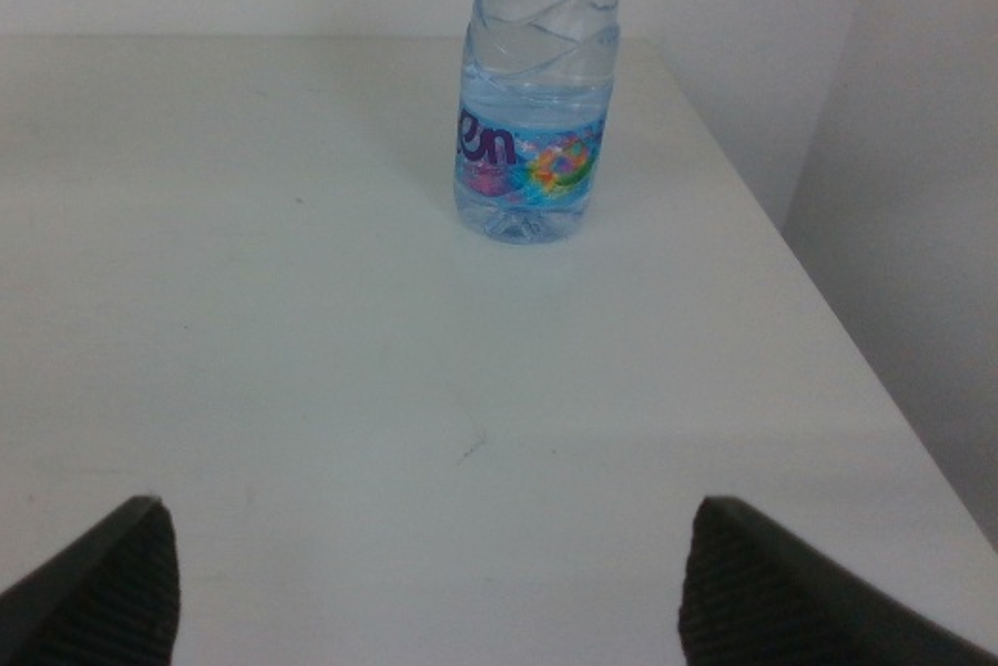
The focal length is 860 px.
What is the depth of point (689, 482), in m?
0.290
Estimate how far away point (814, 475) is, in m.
0.293
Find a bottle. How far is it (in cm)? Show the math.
Position in the image: (539, 48)
Edges: (459, 106), (605, 116)
Size in pixels = sqrt((605 - 459)^2 + (116 - 106)^2) = 146 px
Actual size: about 6.1 cm
Distance from the camera = focal length * actual size / size in pixels = 860 * 6.1 / 146 = 35.9 cm
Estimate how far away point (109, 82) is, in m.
0.532
